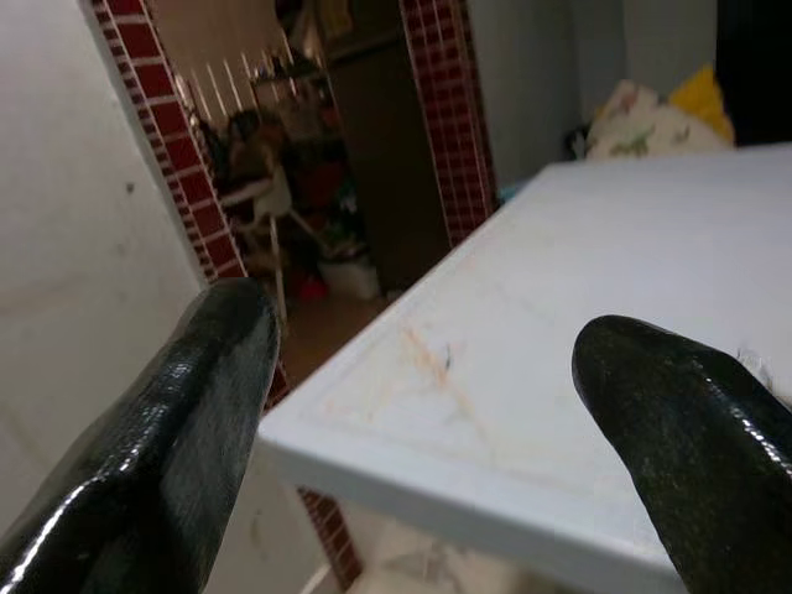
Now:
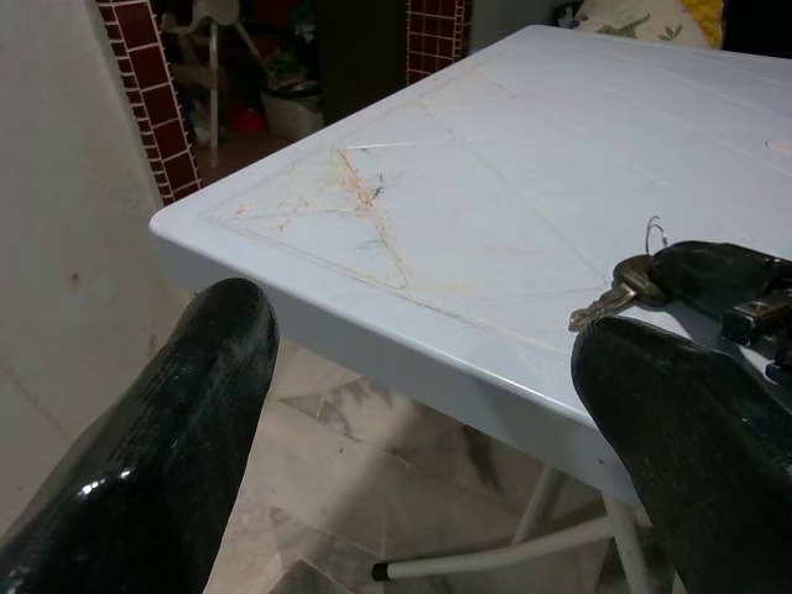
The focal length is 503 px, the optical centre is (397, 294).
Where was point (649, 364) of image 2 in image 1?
on the gripper
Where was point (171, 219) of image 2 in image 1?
[275, 425]
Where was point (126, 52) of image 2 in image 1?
[213, 272]
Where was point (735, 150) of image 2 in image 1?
[775, 251]
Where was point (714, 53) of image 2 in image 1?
[728, 152]
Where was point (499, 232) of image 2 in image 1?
[567, 384]
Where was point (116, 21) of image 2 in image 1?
[204, 250]
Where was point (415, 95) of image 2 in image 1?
[460, 259]
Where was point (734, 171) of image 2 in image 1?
[780, 274]
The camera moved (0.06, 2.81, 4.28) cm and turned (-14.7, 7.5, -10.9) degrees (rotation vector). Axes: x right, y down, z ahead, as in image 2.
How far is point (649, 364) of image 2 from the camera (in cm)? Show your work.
In image 1: it moves with the camera, so can't triangulate
Depth ≈ 8.0 cm
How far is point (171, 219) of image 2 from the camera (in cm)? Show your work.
In image 1: (275, 425)
Lens distortion: small
Corrected for the turn = (275, 425) rotated by (14.7, -7.5, 10.9) degrees = (196, 264)
Shift in y = 264 - 219 = 45 px
Pixels from centre = 264 - 294 = -30 px
Depth = (focal length · move down - pixels from centre · move ahead) / shift = (503 · 2.81 - (-30) · 4.28) / 45 = (1413.43 - (-128.4)) / 45 = 1541.83 / 45 = 34.3 cm
